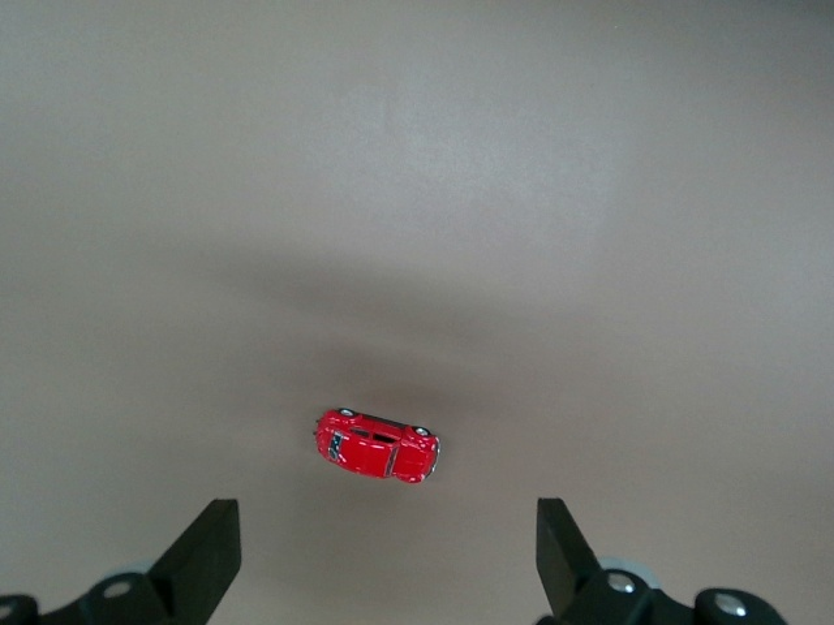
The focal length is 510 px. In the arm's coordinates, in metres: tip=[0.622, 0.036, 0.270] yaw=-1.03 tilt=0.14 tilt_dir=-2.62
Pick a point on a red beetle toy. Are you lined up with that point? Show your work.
Red beetle toy: at (377, 444)
Going straight down, the gripper lands at: (408, 327)
Offset right in the picture ≈ -0.023 m
Offset up in the picture ≈ -0.076 m
Picture right, in the arm's axes = (cos(yaw), sin(yaw)) = (cos(-1.03), sin(-1.03)) = (0.515, -0.857)
Picture up, in the arm's axes = (-sin(yaw), cos(yaw)) = (0.857, 0.515)
Move = offset right × picture right + offset up × picture up = -0.023 × (0.515, -0.857) + (-0.076) × (0.857, 0.515) = (-0.077, -0.019) m
Goal = tip + move = (0.622, 0.036) + (-0.077, -0.019) = (0.545, 0.017) m
Distance to move = √((-0.077)² + (-0.019)²) = 0.079 m
Lined up (within 0.02 m)? 0.079 ≥ 0.02, so no
